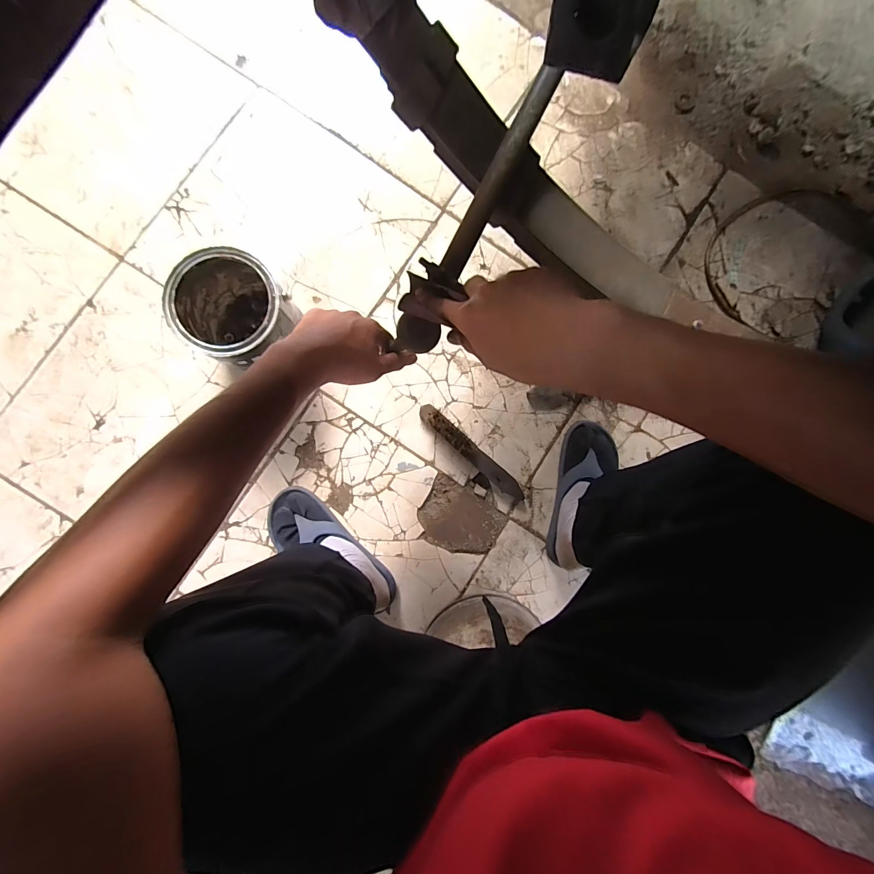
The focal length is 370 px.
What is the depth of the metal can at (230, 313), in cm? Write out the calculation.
Edge pixels: (184, 257), (262, 353)
Actual span: about 19.5 cm
Apparent span = sqrt((262 - 184)^2 + (353 - 257)^2) = 124 px
Distance = focal length * actual span / apparent span = 370 * 19.5 / 124 = 58.2 cm
